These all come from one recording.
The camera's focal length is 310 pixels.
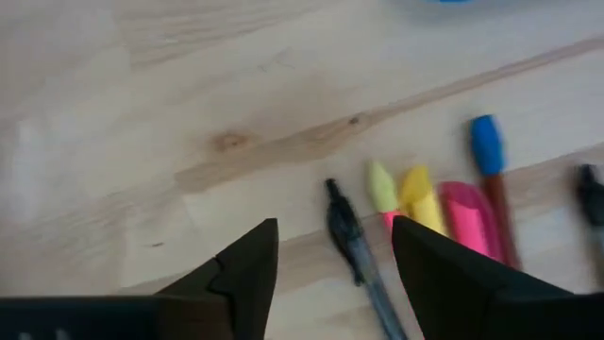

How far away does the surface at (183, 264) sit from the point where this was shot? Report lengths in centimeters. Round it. 16
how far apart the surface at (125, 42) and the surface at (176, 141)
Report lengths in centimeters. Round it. 5
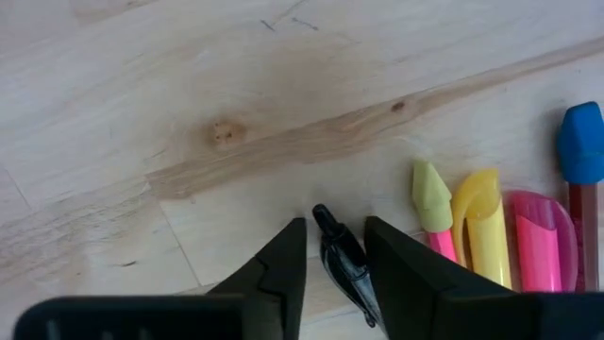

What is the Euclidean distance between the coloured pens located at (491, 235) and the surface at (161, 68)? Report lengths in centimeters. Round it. 13
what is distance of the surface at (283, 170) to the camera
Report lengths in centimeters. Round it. 11
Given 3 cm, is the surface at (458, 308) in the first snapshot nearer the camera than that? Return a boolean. False
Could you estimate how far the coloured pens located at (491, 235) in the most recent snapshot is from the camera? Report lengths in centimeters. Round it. 11
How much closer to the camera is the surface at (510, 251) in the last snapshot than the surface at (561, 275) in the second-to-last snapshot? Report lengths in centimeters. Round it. 4
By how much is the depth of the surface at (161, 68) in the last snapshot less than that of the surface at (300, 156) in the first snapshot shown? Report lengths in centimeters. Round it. 5
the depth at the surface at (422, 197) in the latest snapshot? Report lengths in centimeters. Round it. 11
